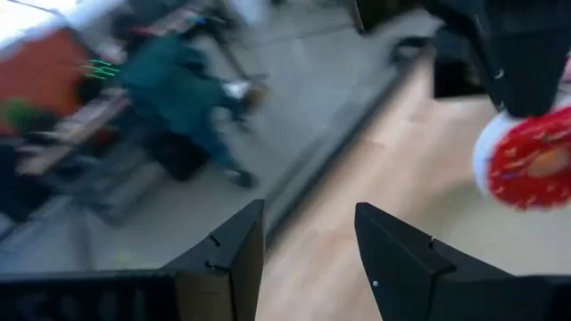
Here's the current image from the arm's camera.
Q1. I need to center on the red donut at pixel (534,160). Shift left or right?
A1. right

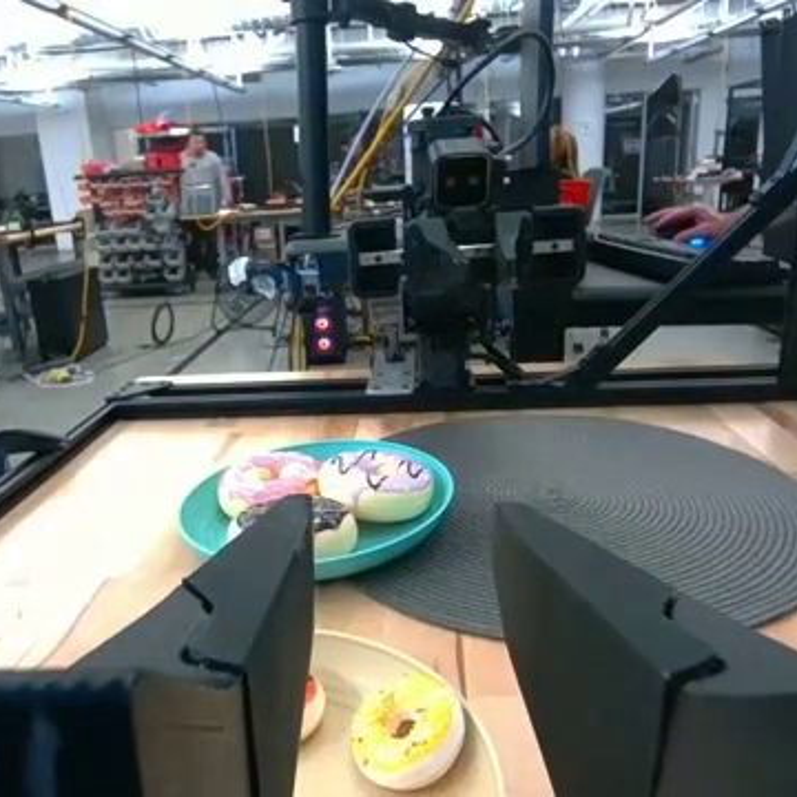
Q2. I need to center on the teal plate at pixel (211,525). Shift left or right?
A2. left

